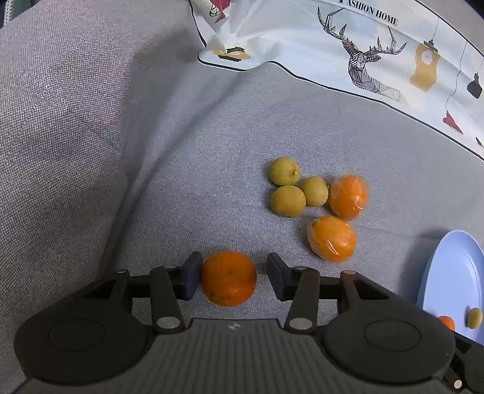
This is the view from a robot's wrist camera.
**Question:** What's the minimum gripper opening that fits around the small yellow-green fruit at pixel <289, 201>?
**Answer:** About 1.1 inches

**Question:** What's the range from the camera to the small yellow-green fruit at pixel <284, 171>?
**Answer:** About 7.3 inches

